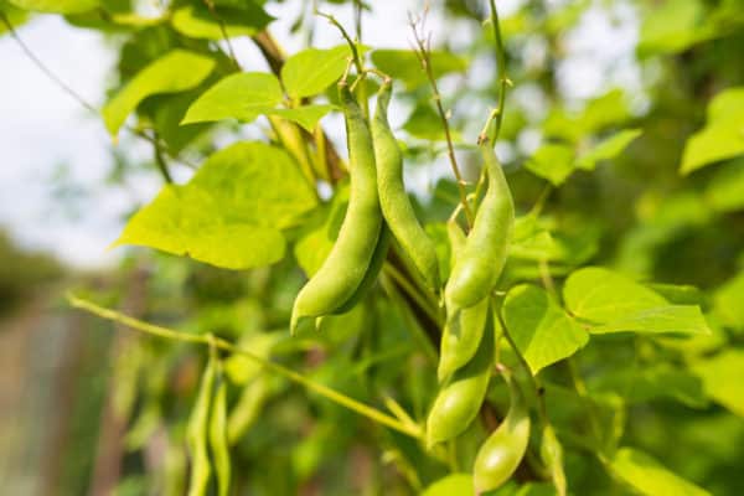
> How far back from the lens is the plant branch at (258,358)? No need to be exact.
About 47 centimetres.
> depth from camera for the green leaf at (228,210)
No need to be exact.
About 45 centimetres.
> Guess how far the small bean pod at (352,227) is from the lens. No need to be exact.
About 37 centimetres.
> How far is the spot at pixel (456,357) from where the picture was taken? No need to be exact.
About 38 centimetres.
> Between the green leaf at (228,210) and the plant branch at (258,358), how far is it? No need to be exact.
About 8 centimetres.
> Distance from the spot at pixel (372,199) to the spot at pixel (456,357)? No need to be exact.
About 7 centimetres.
